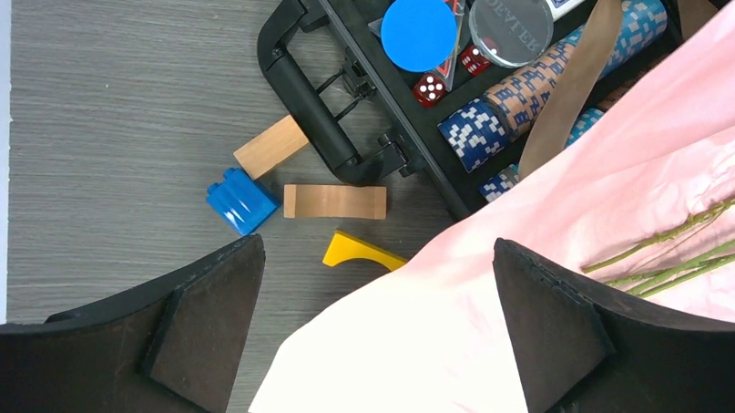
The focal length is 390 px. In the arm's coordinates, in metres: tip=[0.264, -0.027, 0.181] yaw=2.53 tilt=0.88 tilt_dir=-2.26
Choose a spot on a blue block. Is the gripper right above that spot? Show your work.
Blue block: pixel (240, 199)
Where the gripper would land: (357, 219)
Error right in the picture ≈ -0.083 m
Error up in the picture ≈ 0.016 m
Picture right, in the arm's axes = (cos(yaw), sin(yaw)) = (cos(2.53), sin(2.53)) = (-0.819, 0.574)
Picture up, in the arm's axes = (-sin(yaw), cos(yaw)) = (-0.574, -0.819)
Move = error right * picture right + error up * picture up = -0.083 * (-0.819, 0.574) + 0.016 * (-0.574, -0.819) = (0.059, -0.061) m
Target = tip + move = (0.264, -0.027) + (0.059, -0.061) = (0.323, -0.088) m
Distance to move = sqrt(0.059^2 + (-0.061)^2) = 0.085 m
Lined up (within 0.02 m)? 0.085 >= 0.02, so no
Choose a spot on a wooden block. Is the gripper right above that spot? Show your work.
Wooden block: pixel (311, 201)
Where the gripper would land: (357, 219)
Error right in the picture ≈ -0.036 m
Error up in the picture ≈ 0.015 m
Picture right, in the arm's axes = (cos(yaw), sin(yaw)) = (cos(2.53), sin(2.53)) = (-0.819, 0.574)
Picture up, in the arm's axes = (-sin(yaw), cos(yaw)) = (-0.574, -0.819)
Move = error right * picture right + error up * picture up = -0.036 * (-0.819, 0.574) + 0.015 * (-0.574, -0.819) = (0.021, -0.033) m
Target = tip + move = (0.264, -0.027) + (0.021, -0.033) = (0.285, -0.060) m
Distance to move = sqrt(0.021^2 + (-0.033)^2) = 0.039 m
Lined up (within 0.02 m)? 0.039 >= 0.02, so no
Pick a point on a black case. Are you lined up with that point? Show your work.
Black case: pixel (340, 3)
Where the gripper would land: (357, 219)
Error right in the picture ≈ -0.014 m
Error up in the picture ≈ 0.145 m
Picture right, in the arm's axes = (cos(yaw), sin(yaw)) = (cos(2.53), sin(2.53)) = (-0.819, 0.574)
Picture up, in the arm's axes = (-sin(yaw), cos(yaw)) = (-0.574, -0.819)
Move = error right * picture right + error up * picture up = -0.014 * (-0.819, 0.574) + 0.145 * (-0.574, -0.819) = (-0.072, -0.127) m
Target = tip + move = (0.264, -0.027) + (-0.072, -0.127) = (0.192, -0.154) m
Distance to move = sqrt((-0.072)^2 + (-0.127)^2) = 0.146 m
Lined up (within 0.02 m)? 0.146 >= 0.02, so no
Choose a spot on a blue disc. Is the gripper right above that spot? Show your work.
Blue disc: pixel (420, 21)
Where the gripper would land: (357, 219)
Error right in the picture ≈ 0.038 m
Error up in the picture ≈ 0.133 m
Picture right, in the arm's axes = (cos(yaw), sin(yaw)) = (cos(2.53), sin(2.53)) = (-0.819, 0.574)
Picture up, in the arm's axes = (-sin(yaw), cos(yaw)) = (-0.574, -0.819)
Move = error right * picture right + error up * picture up = 0.038 * (-0.819, 0.574) + 0.133 * (-0.574, -0.819) = (-0.107, -0.087) m
Target = tip + move = (0.264, -0.027) + (-0.107, -0.087) = (0.157, -0.114) m
Distance to move = sqrt((-0.107)^2 + (-0.087)^2) = 0.138 m
Lined up (within 0.02 m)? 0.138 >= 0.02, so no
